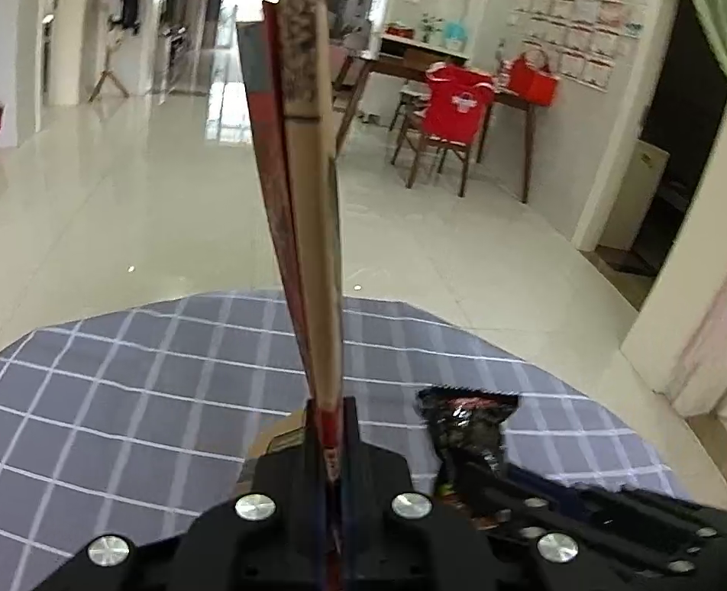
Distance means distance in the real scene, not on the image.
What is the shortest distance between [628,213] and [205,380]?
3032mm

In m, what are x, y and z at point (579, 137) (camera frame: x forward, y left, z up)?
(2.602, -1.369, 0.976)

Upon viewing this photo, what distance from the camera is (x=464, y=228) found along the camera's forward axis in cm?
249.5

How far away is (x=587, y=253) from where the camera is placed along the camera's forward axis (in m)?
2.679

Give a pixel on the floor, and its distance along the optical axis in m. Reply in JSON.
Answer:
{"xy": [93, 213], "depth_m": 1.796}

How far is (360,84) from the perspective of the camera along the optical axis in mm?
2659

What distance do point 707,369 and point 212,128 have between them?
329.9cm

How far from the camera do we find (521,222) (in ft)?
9.299

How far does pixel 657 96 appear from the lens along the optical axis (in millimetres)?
2195

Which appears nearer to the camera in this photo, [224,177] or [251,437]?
[251,437]

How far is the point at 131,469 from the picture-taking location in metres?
0.211

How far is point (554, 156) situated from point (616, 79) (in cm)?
72.7

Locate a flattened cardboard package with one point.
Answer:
(303, 152)

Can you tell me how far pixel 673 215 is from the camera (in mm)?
2630

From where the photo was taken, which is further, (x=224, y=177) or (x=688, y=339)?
(x=224, y=177)

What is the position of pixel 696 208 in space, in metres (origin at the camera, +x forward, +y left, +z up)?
(1.445, -1.281, 0.329)

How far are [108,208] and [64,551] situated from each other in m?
2.053

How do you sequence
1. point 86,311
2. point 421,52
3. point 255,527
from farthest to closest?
point 421,52 > point 86,311 > point 255,527

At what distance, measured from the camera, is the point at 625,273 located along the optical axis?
2.527 meters
